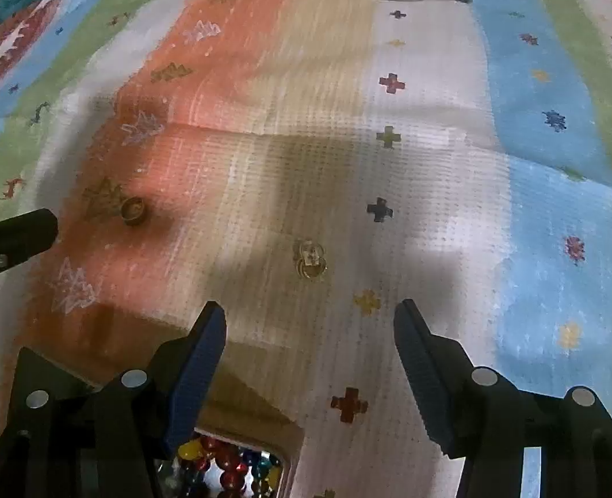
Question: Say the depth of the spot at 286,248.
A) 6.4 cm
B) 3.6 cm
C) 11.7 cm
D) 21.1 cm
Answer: D) 21.1 cm

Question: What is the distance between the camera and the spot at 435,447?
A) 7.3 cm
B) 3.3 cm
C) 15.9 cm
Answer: C) 15.9 cm

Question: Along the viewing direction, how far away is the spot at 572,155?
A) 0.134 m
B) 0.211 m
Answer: B) 0.211 m

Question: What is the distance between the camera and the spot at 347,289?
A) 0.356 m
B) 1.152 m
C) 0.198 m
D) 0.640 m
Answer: C) 0.198 m

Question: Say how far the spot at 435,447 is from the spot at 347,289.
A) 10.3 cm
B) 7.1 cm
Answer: A) 10.3 cm

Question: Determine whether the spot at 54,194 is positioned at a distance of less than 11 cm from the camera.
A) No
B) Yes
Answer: A) No

